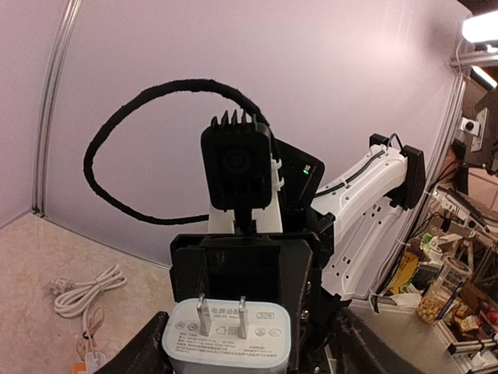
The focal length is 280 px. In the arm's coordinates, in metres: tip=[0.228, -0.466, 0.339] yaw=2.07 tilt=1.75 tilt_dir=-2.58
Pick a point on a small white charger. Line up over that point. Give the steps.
Small white charger: at (223, 336)
Going straight down, the gripper lands at: (253, 323)
Gap right in the image ≈ -0.011 m
Gap up in the image ≈ -0.014 m
Image right, in the arm's axes = (cos(yaw), sin(yaw)) = (cos(2.07), sin(2.07)) = (-0.479, 0.878)
Image up, in the arm's axes = (-sin(yaw), cos(yaw)) = (-0.878, -0.479)
Move = gap right × image right + gap up × image up = -0.011 × (-0.479, 0.878) + (-0.014) × (-0.878, -0.479) = (0.018, -0.003) m
Target = tip + move = (0.228, -0.466) + (0.018, -0.003) = (0.246, -0.469) m
Distance to move = √(0.018² + (-0.003)²) = 0.018 m
Already lined up (within 0.02 m)? 0.018 < 0.02, so yes
